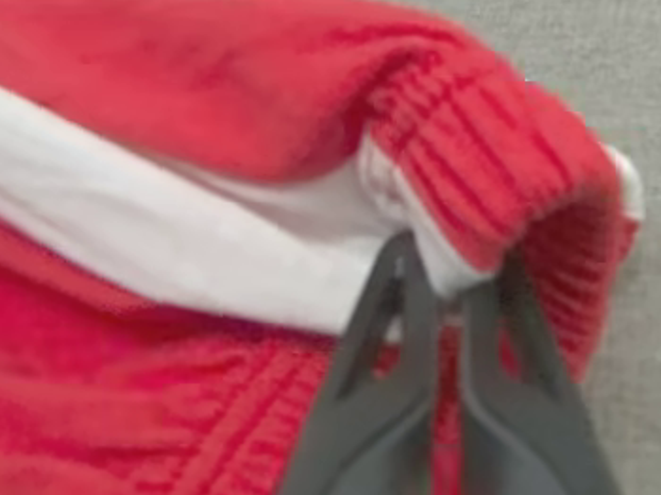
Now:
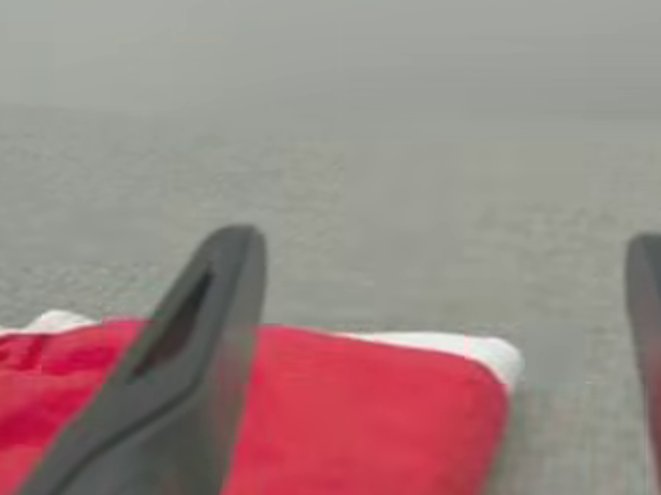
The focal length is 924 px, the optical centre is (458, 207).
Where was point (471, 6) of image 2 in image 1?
out of view
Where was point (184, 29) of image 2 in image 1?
out of view
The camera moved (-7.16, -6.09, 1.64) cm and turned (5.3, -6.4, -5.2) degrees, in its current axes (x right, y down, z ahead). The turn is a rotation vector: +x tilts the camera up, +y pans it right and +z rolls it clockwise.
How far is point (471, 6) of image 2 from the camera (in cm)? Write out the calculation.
In image 1: out of view, so can't triangulate
Depth by eye ≈ 64.3 cm
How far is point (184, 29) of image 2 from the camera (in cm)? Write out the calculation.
In image 1: out of view, so can't triangulate
Depth by eye ≈ 77.3 cm
